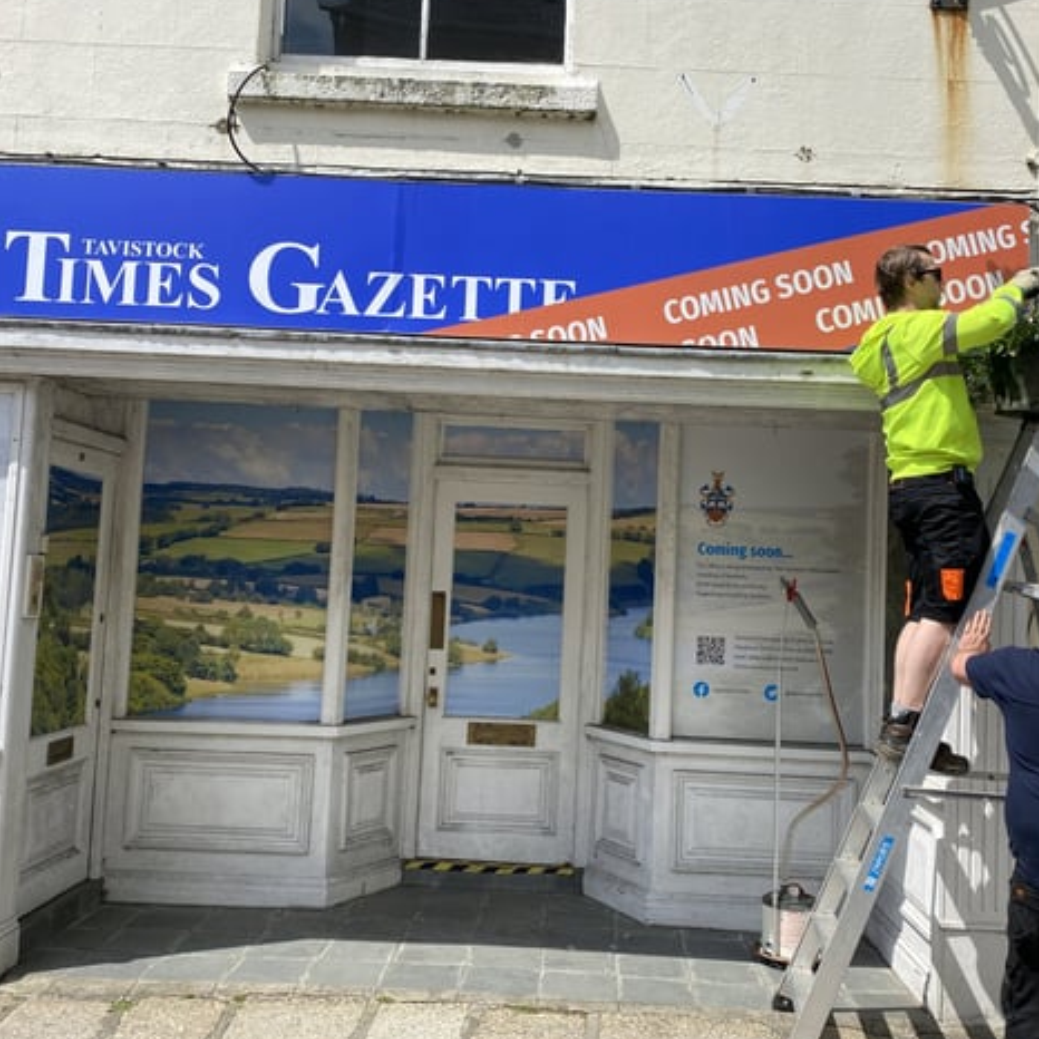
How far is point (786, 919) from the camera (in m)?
5.05
